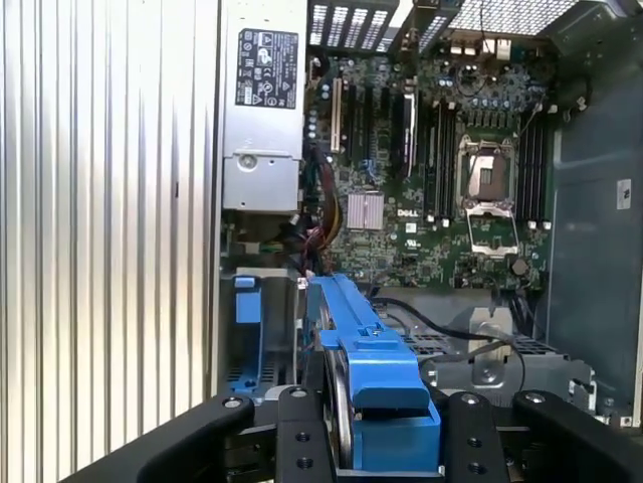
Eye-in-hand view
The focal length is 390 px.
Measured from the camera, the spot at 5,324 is 18.6 in away.
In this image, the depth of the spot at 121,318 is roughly 19.2 in.
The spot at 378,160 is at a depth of 19.1 in.
